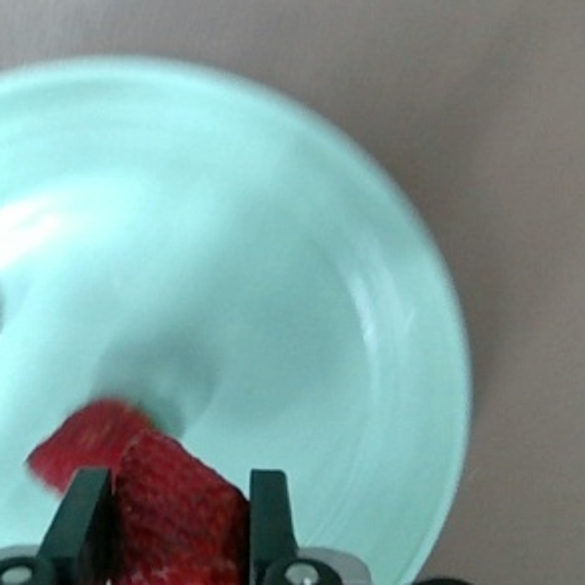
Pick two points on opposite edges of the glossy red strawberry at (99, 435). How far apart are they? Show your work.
Real size ≈ 3.0 cm
Opposite edges: (49, 486), (131, 404)
Size in the image = sqrt((131 - 49)^2 + (486 - 404)^2) = 116 px
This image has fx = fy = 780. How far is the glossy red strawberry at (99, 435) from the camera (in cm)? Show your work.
Depth = focal length * real size / size in the image = 780 * 3.0 / 116 = 20.2 cm
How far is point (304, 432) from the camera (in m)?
0.226
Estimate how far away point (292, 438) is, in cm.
22.6
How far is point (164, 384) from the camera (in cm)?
22.4
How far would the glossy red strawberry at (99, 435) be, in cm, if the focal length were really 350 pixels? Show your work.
Depth = focal length * real size / size in the image = 350 * 3.0 / 116 = 9.1 cm
